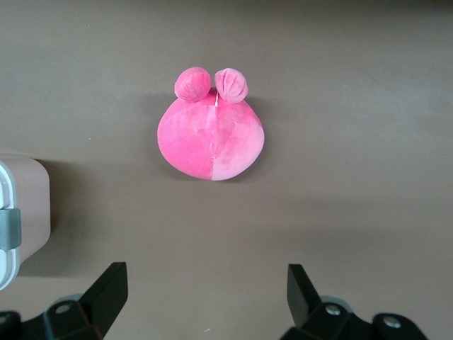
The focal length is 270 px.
Input: Someone told to hand over the right one of the grey clip and the toy, as seen in this photo, gives the grey clip. Was that wrong?
Output: yes
Input: If a finger tracing straight across the picture must touch the toy before the grey clip, does it start from the left or right?
Output: right
